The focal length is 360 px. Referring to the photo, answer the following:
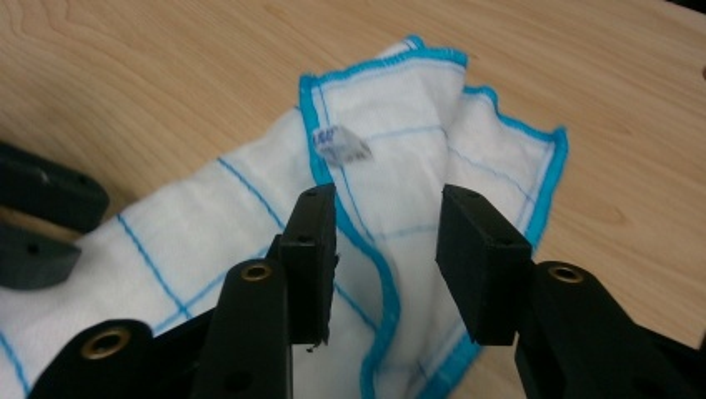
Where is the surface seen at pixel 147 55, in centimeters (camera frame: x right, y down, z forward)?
(-12.5, -8.8, 21.9)

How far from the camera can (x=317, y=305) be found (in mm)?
74

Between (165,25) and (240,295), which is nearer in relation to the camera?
(240,295)

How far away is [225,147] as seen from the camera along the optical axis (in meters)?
0.179

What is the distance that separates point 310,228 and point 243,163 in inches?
3.43

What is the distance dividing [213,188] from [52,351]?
0.074 metres

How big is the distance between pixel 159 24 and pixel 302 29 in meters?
0.095

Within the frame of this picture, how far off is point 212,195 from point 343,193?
0.052 metres

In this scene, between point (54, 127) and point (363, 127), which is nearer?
point (363, 127)

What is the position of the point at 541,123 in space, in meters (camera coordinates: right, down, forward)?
(0.106, -0.042, 0.202)

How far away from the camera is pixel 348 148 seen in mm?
147

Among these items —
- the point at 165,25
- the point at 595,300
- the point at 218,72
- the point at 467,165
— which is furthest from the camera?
the point at 165,25

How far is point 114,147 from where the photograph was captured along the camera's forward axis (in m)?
0.175

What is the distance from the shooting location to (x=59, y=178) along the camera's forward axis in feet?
0.422

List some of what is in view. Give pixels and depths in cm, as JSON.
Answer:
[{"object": "small label", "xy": [338, 145], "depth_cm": 14.6}]

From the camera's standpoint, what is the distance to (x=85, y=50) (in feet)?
0.717

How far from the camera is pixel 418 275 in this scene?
0.130 metres

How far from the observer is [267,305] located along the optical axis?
0.062 m
